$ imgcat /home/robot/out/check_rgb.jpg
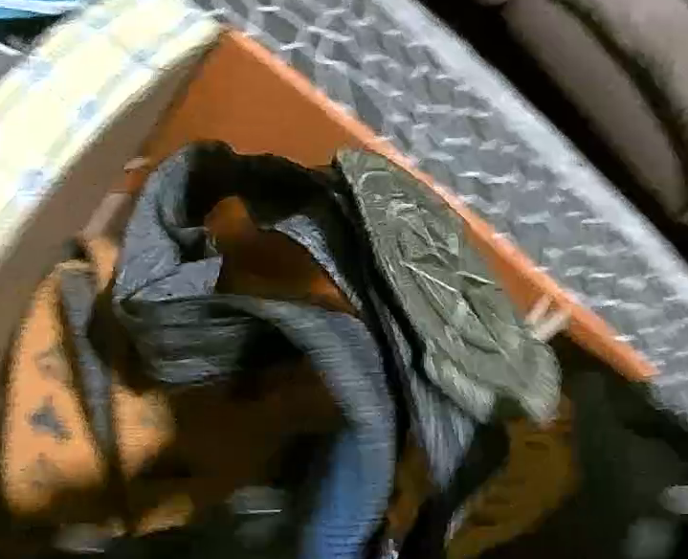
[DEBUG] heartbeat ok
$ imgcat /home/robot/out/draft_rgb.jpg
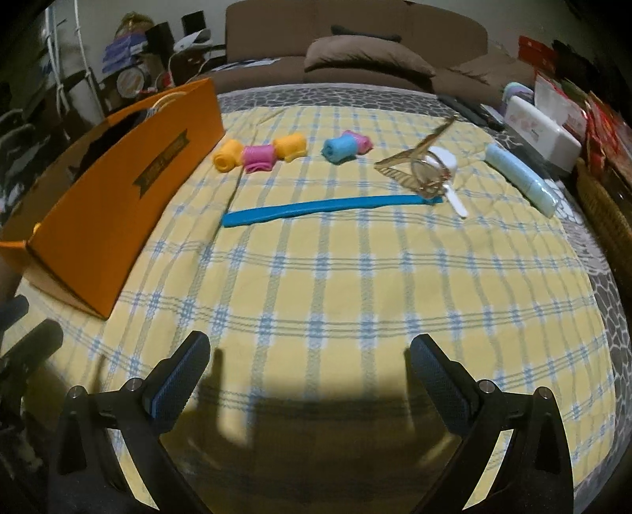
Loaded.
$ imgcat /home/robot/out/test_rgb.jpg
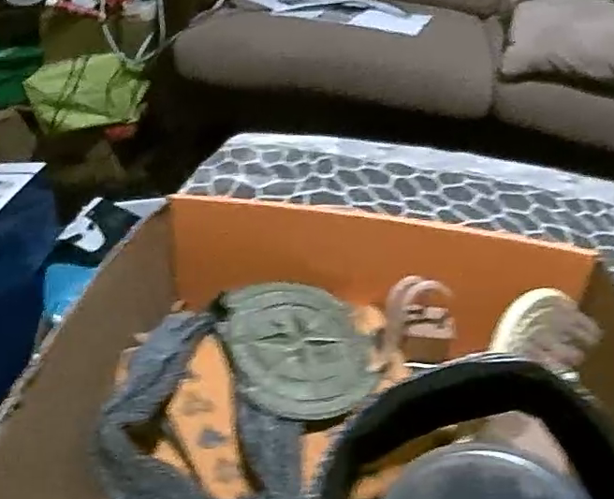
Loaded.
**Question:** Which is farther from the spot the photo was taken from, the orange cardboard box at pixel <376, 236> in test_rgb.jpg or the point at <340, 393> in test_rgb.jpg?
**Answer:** orange cardboard box at pixel <376, 236> in test_rgb.jpg

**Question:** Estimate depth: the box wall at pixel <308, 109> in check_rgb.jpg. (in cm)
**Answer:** 17.8

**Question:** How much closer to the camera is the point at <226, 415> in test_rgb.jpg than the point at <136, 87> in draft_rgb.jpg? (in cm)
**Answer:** 70.5

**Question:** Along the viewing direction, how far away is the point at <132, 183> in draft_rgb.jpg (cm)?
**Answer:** 14.6

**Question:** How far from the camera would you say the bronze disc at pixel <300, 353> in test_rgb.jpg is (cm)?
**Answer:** 26.1

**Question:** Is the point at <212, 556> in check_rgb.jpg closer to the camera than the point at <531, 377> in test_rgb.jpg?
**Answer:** Yes

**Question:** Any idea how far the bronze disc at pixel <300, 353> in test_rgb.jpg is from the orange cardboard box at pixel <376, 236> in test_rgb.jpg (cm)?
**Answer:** 7.1

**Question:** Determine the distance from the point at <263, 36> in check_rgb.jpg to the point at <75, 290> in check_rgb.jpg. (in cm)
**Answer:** 22.1

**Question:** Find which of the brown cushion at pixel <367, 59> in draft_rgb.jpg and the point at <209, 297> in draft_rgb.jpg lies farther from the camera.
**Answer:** brown cushion at pixel <367, 59> in draft_rgb.jpg

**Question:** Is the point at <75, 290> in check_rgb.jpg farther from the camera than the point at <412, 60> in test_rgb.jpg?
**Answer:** No

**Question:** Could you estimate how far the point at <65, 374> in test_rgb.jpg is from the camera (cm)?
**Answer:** 21.7

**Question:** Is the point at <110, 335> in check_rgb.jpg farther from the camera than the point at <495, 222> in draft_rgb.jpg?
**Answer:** No

